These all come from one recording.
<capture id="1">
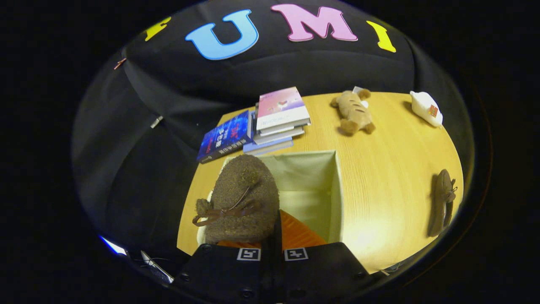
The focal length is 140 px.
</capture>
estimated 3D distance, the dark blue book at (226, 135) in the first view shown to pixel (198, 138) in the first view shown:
538 millimeters
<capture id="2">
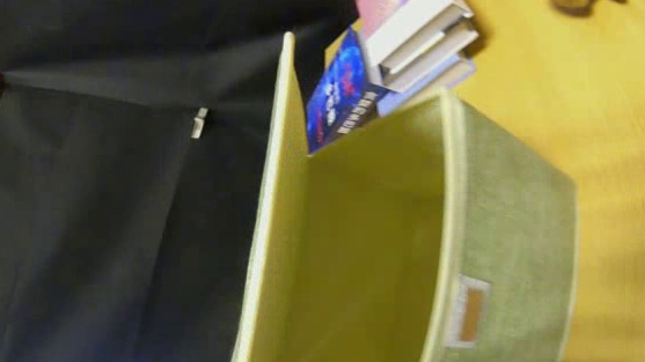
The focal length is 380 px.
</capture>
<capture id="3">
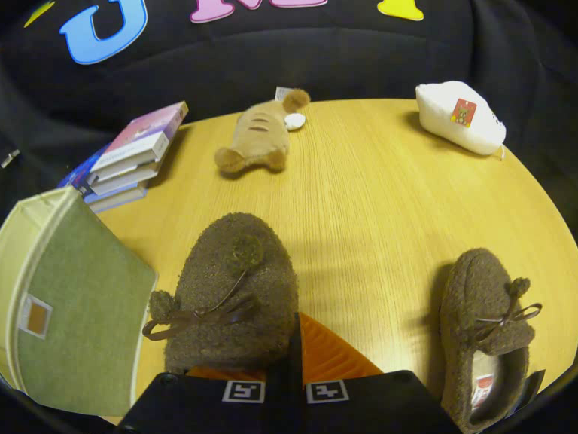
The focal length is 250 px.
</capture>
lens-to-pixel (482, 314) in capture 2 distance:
165 millimeters
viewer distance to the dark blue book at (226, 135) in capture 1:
472 millimeters
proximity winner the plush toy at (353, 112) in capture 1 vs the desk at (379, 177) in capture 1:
The desk
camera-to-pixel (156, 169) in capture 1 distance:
603 millimeters
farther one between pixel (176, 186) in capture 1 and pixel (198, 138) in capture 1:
Pixel (198, 138) in capture 1
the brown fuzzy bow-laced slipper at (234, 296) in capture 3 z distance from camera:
119 millimeters
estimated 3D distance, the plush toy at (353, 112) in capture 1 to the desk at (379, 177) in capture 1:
238 millimeters
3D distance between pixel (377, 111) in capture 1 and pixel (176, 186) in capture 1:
1159 millimeters
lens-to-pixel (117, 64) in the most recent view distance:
447 millimeters
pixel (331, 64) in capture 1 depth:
464 millimeters
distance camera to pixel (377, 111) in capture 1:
417 millimeters
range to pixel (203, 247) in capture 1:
60 millimeters
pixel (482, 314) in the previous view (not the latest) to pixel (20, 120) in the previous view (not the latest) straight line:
1250 millimeters
